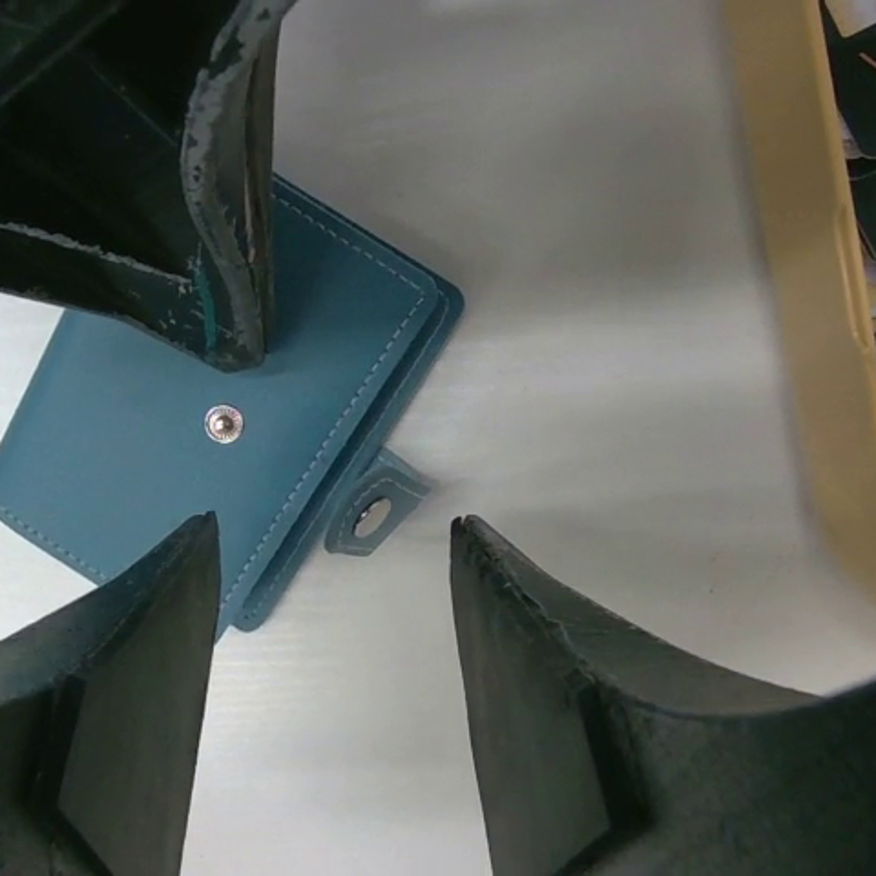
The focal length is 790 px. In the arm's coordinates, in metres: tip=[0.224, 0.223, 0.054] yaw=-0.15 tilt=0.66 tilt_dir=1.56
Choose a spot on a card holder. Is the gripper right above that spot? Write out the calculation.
Card holder: at (154, 438)
Spot straight below the gripper: (352, 473)
Offset right in the image ≈ -0.047 m
Offset up in the image ≈ 0.009 m
Image right, in the arm's axes = (cos(yaw), sin(yaw)) = (cos(-0.15), sin(-0.15)) = (0.989, -0.149)
Image up, in the arm's axes = (-sin(yaw), cos(yaw)) = (0.149, 0.989)
Move = offset right × image right + offset up × image up = -0.047 × (0.989, -0.149) + 0.009 × (0.149, 0.989) = (-0.045, 0.016) m
New position = tip + move = (0.224, 0.223) + (-0.045, 0.016) = (0.179, 0.239) m
Length of the move = √((-0.045)² + 0.016²) = 0.048 m
Lined up (within 0.02 m)? 0.048 ≥ 0.02, so no
